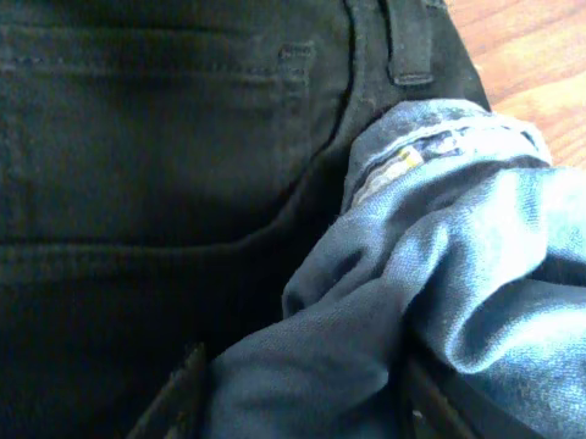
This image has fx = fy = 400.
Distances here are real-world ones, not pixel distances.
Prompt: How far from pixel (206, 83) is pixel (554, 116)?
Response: about 6.8 inches

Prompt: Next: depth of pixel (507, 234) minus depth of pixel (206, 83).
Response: about -2.9 inches

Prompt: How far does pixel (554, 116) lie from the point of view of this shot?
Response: about 7.8 inches

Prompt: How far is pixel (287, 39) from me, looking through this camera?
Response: about 6.5 inches

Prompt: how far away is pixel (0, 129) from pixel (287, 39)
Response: about 4.5 inches

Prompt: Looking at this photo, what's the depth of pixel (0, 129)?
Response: about 5.5 inches

